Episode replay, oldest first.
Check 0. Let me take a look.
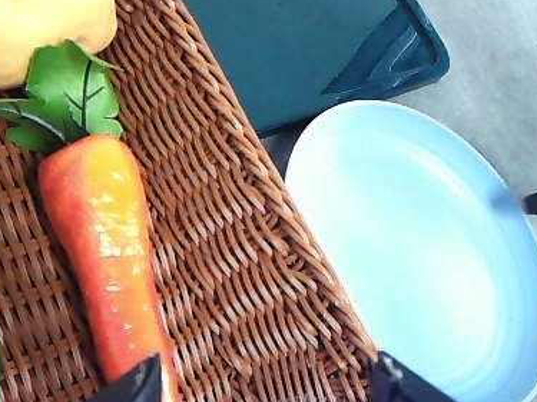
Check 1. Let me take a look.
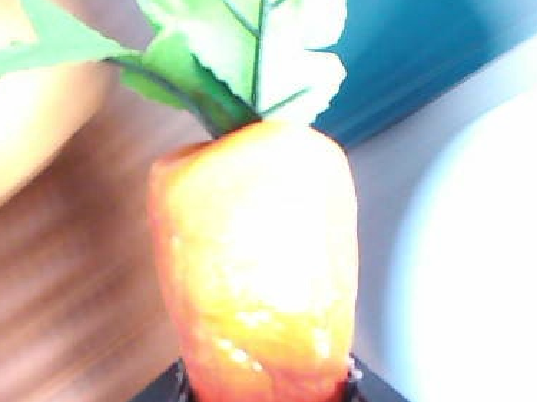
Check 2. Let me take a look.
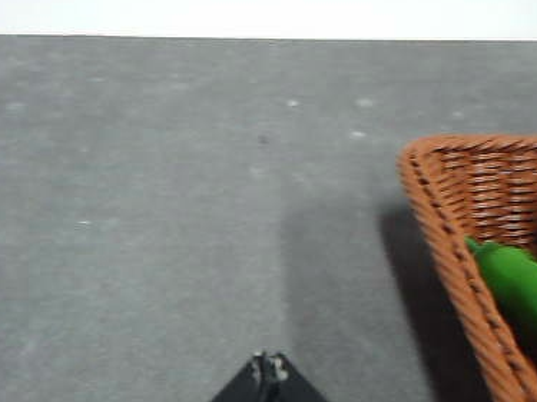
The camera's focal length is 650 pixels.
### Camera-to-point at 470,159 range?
Roughly 37.0 cm

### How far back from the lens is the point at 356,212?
Roughly 42.3 cm

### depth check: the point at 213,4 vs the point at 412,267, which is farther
The point at 213,4

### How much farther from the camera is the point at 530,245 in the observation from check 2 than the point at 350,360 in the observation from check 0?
10.3 cm

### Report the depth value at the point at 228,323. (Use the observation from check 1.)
Roughly 10.1 cm

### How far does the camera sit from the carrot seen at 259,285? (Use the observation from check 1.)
Roughly 10.0 cm

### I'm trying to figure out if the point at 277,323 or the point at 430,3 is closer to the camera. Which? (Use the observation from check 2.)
The point at 277,323

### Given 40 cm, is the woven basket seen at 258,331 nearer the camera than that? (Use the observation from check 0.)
Yes

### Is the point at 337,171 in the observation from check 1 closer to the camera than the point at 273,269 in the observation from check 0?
Yes

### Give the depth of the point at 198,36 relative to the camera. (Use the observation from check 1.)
Roughly 10.5 cm

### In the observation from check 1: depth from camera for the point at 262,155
Roughly 10.3 cm

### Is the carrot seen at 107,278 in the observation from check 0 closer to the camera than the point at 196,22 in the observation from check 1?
No

